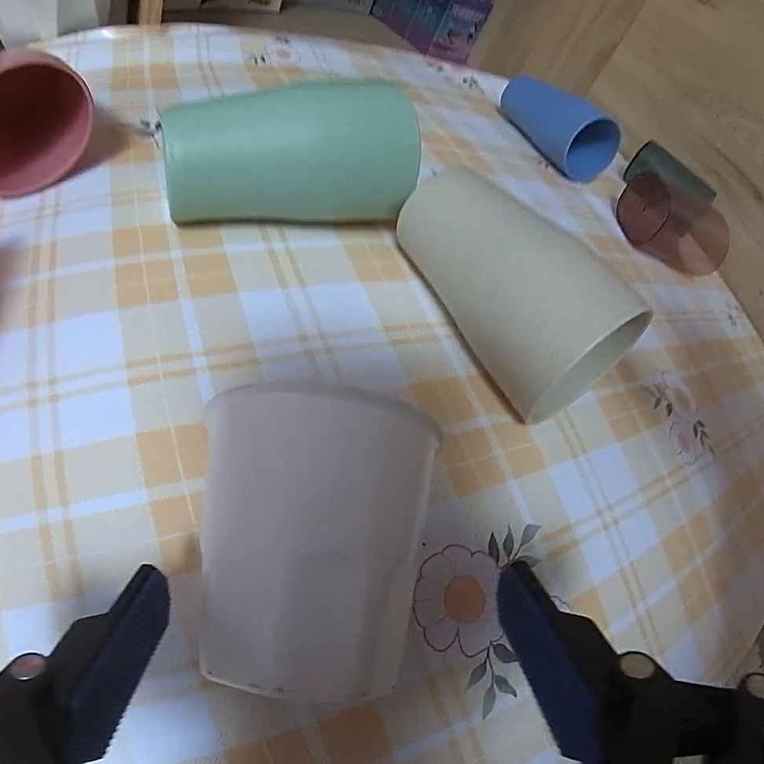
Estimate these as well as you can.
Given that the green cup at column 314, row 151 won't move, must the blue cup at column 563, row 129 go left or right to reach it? left
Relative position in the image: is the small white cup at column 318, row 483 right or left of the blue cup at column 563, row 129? left
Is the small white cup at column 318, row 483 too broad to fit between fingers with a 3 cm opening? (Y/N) Y
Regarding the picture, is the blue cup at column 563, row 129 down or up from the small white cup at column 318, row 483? up
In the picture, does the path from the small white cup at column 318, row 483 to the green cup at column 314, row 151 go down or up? up
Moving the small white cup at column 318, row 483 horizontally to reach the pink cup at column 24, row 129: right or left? left
